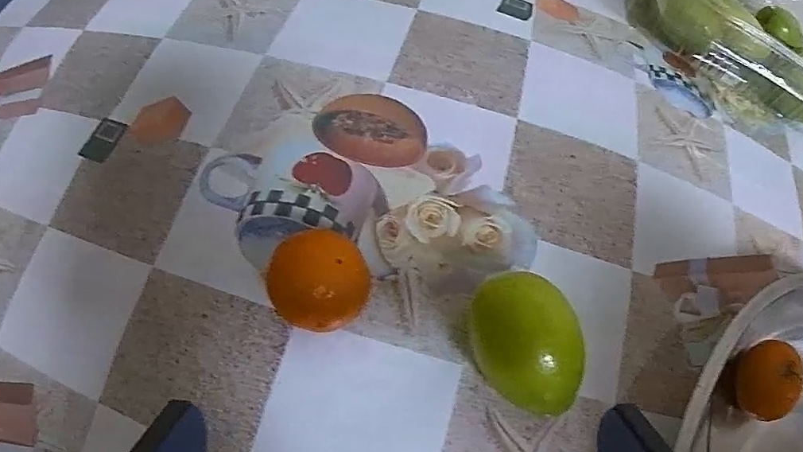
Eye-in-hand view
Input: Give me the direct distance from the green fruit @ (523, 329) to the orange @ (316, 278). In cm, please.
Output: ~7.1 cm.
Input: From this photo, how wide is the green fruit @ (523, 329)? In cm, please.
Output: ~3.9 cm.
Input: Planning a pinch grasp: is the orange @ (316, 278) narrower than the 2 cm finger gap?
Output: No.
